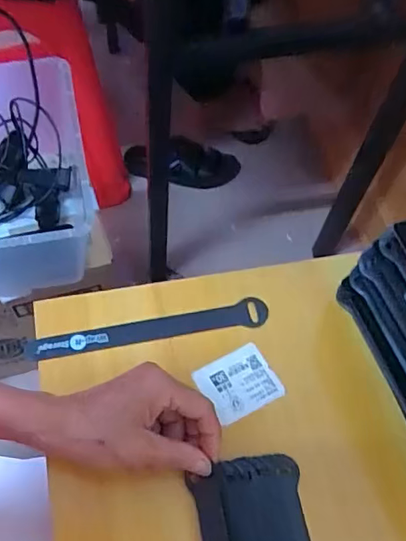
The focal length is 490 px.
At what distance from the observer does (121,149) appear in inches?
48.06

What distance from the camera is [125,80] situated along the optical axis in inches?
56.94

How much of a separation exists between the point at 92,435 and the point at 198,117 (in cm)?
103.7

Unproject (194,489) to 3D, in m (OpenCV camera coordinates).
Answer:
(-0.007, 0.154, 0.327)

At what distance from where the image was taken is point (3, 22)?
29.09 inches

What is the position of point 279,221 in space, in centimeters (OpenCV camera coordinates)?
(16.3, -10.4, 117.1)

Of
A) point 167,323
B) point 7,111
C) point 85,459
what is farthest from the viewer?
point 7,111

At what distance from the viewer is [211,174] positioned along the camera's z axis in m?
1.181

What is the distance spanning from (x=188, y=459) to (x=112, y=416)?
63mm

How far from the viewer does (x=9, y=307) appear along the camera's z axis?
703mm

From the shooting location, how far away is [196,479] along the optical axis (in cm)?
32.8

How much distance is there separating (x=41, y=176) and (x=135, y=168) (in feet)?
1.658

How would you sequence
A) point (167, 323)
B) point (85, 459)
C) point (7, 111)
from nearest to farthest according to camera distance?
point (85, 459) → point (167, 323) → point (7, 111)

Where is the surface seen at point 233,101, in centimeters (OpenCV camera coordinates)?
(5.8, -37.7, 119.4)

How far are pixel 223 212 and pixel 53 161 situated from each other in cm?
49.7

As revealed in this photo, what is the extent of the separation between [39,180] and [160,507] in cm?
53.8

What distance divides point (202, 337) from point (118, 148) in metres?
0.912

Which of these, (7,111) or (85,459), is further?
(7,111)

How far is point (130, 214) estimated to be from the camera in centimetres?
117.4

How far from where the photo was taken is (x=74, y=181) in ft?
2.437

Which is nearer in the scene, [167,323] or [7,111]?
[167,323]

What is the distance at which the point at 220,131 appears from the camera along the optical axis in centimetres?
124.3
